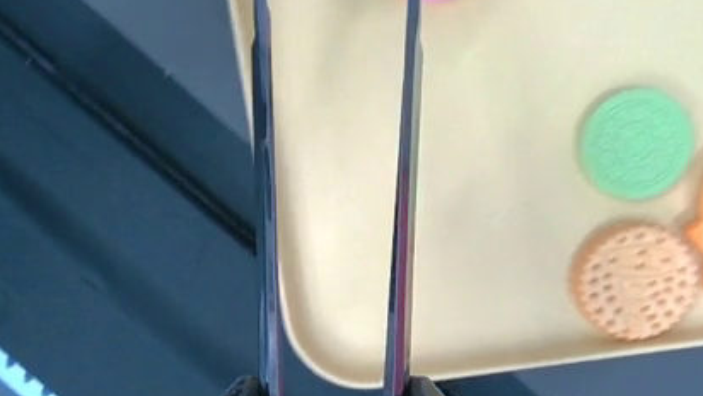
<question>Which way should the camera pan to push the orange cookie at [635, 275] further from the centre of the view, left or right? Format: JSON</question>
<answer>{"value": "left"}</answer>
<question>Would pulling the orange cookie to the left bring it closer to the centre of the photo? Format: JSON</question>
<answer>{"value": "yes"}</answer>
